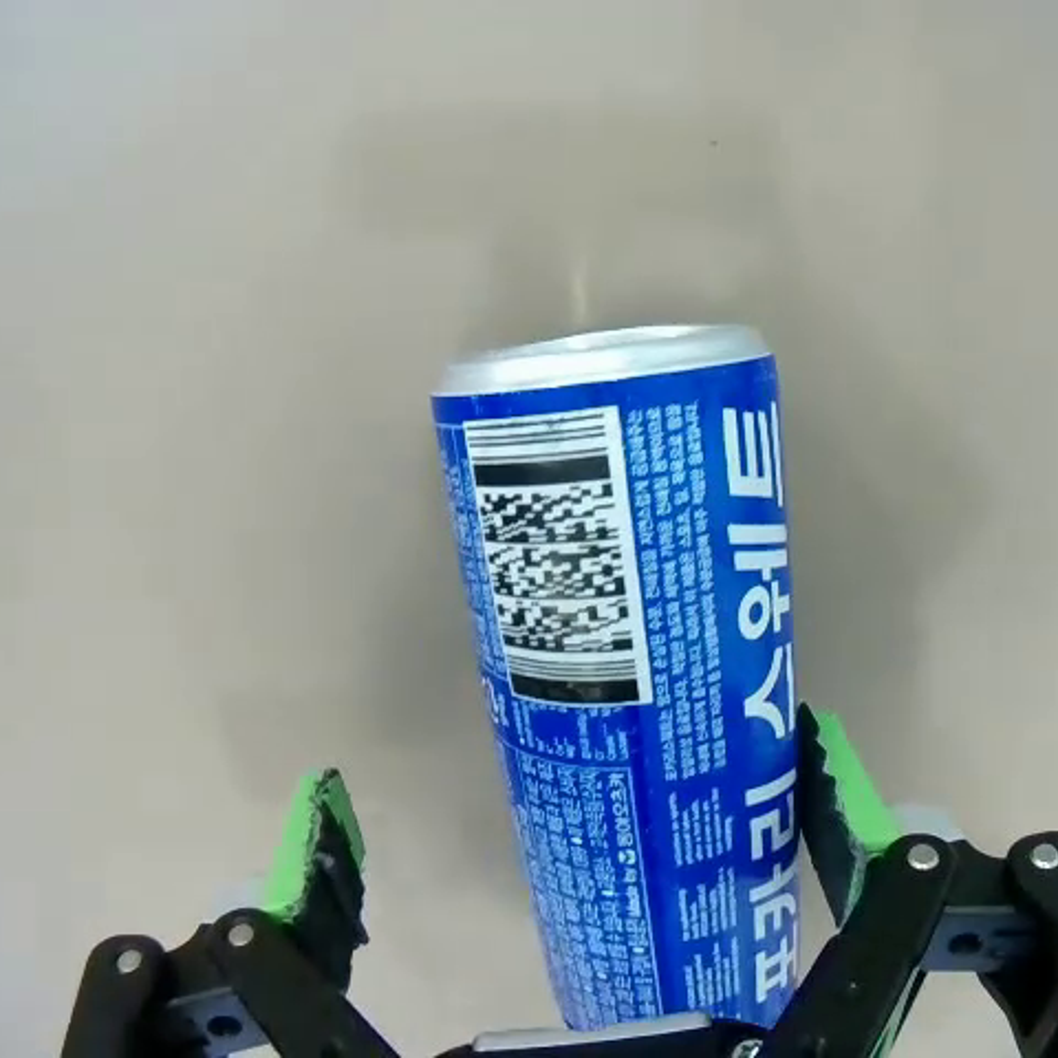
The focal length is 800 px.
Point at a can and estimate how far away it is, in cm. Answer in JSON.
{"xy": [635, 706], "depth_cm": 10.8}
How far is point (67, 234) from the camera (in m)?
0.136
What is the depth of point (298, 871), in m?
0.116
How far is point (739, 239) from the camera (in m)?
0.144
